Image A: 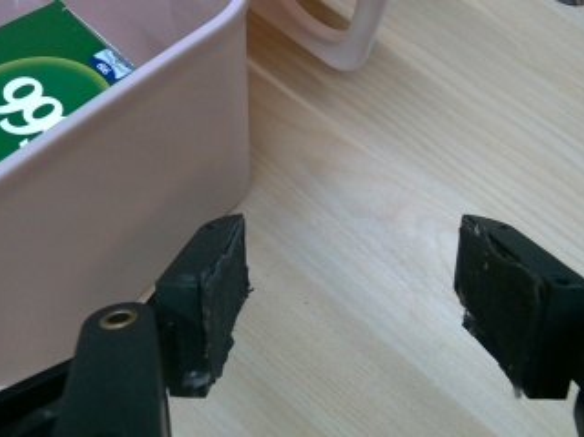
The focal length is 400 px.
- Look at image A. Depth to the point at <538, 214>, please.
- Along the camera's viewing axis, the point at <538, 214> is 22.9cm out.
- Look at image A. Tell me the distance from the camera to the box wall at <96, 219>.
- The camera depth at the box wall at <96, 219> is 11.9cm.
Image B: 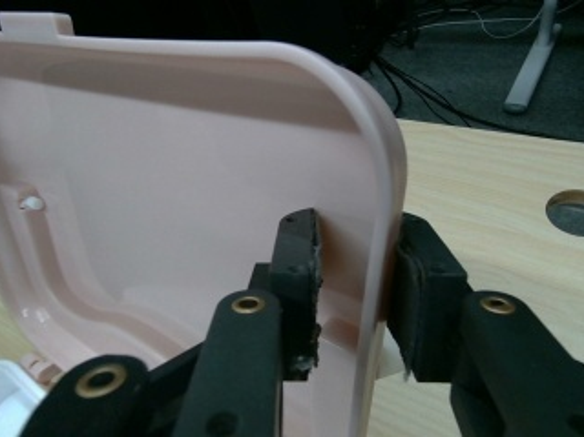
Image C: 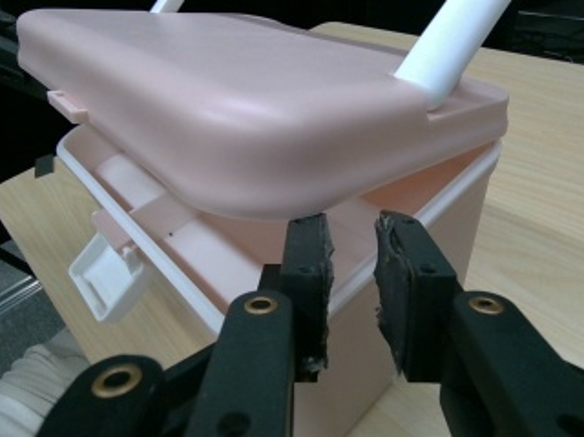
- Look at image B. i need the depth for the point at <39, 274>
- From where the picture was taken, the point at <39, 274> is about 22.9cm away.
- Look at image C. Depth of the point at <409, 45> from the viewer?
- In camera coordinates, the point at <409, 45> has a depth of 58.3cm.
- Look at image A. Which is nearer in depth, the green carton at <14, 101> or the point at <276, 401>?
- Between the green carton at <14, 101> and the point at <276, 401>, the one more in the foreground is the green carton at <14, 101>.
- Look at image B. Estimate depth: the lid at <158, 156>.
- The estimated depth of the lid at <158, 156> from the camera is 16.1cm.
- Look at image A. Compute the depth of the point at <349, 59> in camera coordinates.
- Looking through the camera, the point at <349, 59> is about 22.8cm away.
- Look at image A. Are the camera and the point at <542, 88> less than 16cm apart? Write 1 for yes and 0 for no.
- 0
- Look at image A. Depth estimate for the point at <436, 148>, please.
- The point at <436, 148> has a depth from the camera of 24.1cm.
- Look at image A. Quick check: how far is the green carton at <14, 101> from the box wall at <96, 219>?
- From the green carton at <14, 101> to the box wall at <96, 219> it is 6.2cm.
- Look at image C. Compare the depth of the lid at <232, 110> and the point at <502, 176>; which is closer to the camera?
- Of the lid at <232, 110> and the point at <502, 176>, nearest the camera position is the lid at <232, 110>.
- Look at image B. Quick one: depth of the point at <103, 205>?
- The camera's distance to the point at <103, 205> comes out to 19.7cm.
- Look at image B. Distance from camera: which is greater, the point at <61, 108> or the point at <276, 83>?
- Between the point at <61, 108> and the point at <276, 83>, the more distant from the lens is the point at <61, 108>.
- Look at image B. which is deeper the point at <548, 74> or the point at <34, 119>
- Of the point at <548, 74> and the point at <34, 119>, the more remote from the camera is the point at <548, 74>.
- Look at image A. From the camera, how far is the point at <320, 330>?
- Looking through the camera, the point at <320, 330> is about 19.8cm away.
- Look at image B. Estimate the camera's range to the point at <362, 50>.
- The depth of the point at <362, 50> is 157.4cm.
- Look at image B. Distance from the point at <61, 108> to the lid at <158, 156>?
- A string stretched from the lid at <158, 156> to the point at <61, 108> would measure 6.2cm.
